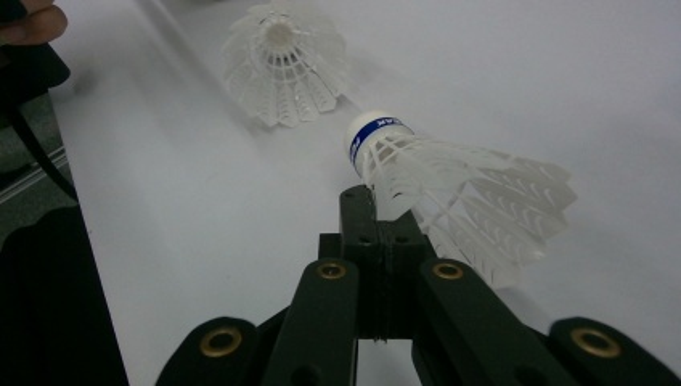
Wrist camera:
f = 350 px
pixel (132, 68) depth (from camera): 25.9 cm.
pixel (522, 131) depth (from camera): 16.8 cm.
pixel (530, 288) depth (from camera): 12.3 cm.
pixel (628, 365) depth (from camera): 5.0 cm.
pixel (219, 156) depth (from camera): 19.7 cm.
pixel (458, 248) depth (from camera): 11.4 cm.
